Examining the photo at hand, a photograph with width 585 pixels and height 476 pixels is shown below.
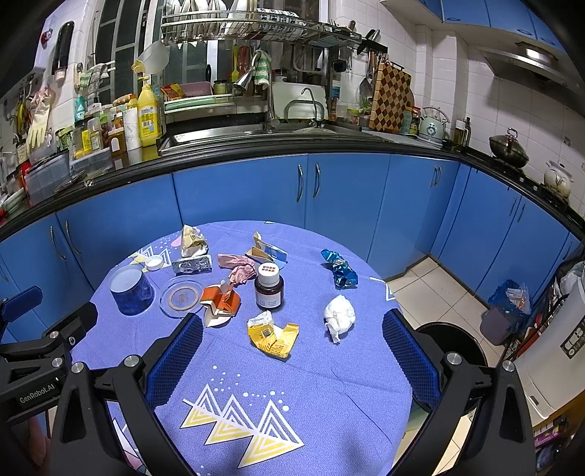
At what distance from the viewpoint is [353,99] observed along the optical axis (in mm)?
1070

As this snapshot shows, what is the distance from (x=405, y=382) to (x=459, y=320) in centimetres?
111.3

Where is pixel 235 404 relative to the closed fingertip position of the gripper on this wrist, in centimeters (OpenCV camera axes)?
(-6.7, 14.6, 8.2)

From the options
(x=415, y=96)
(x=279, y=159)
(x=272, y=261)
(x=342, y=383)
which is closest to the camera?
(x=342, y=383)

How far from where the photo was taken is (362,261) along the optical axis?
1.462 ft

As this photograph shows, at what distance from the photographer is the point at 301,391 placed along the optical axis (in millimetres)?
232

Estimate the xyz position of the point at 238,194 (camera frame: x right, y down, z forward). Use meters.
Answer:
(-0.143, -0.144, 0.574)

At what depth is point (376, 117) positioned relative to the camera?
1040 millimetres

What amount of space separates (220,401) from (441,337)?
0.45 m

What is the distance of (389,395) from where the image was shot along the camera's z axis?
0.22 meters

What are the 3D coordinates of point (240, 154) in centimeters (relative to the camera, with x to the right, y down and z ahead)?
(-12.9, -23.6, 51.9)

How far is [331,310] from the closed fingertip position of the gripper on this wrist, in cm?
20.2

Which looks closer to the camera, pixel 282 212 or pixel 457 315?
pixel 282 212

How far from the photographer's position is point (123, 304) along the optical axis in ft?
0.92

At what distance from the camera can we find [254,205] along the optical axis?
614 mm

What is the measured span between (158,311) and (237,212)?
35.9cm

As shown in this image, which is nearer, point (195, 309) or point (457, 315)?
point (195, 309)

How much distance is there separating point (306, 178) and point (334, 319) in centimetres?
46.1

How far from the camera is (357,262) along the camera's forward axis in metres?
0.45

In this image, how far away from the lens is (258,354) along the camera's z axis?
0.27m

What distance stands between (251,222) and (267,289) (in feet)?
0.91

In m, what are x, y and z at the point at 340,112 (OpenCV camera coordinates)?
(0.262, -0.731, 1.038)

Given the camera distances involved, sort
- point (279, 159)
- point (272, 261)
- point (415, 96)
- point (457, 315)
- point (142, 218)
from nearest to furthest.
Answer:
1. point (272, 261)
2. point (142, 218)
3. point (279, 159)
4. point (457, 315)
5. point (415, 96)

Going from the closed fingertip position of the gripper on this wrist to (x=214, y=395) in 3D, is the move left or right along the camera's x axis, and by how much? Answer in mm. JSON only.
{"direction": "left", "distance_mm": 95}

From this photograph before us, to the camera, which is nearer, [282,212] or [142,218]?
[142,218]

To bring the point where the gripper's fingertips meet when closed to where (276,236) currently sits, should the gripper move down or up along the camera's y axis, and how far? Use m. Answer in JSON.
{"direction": "up", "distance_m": 0.063}

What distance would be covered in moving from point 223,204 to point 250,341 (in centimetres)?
39.4
